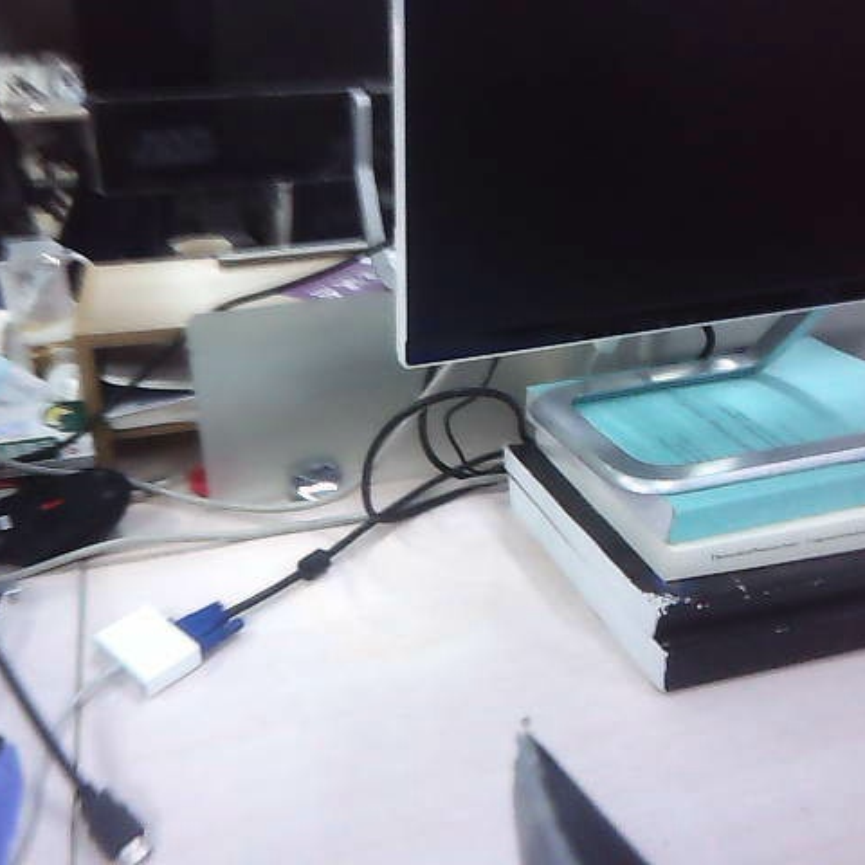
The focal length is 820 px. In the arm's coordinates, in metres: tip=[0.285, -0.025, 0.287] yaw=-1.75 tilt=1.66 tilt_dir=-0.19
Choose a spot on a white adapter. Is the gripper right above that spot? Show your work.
White adapter: pixel (148, 651)
Going straight down, the gripper lands: below the picture
Offset right in the picture ≈ -0.126 m
Offset up in the picture ≈ 0.324 m
Picture right, in the arm's axes = (cos(yaw), sin(yaw)) = (cos(-1.75), sin(-1.75)) = (-0.178, -0.984)
Picture up, in the arm's axes = (-sin(yaw), cos(yaw)) = (0.984, -0.178)
Move = offset right * picture right + offset up * picture up = -0.126 * (-0.178, -0.984) + 0.324 * (0.984, -0.178) = (0.341, 0.066) m
Target = tip + move = (0.285, -0.025) + (0.341, 0.066) = (0.626, 0.041) m
Length of the move = sqrt(0.341^2 + 0.066^2) = 0.347 m
Lined up (within 0.02 m)? 0.347 >= 0.02, so no
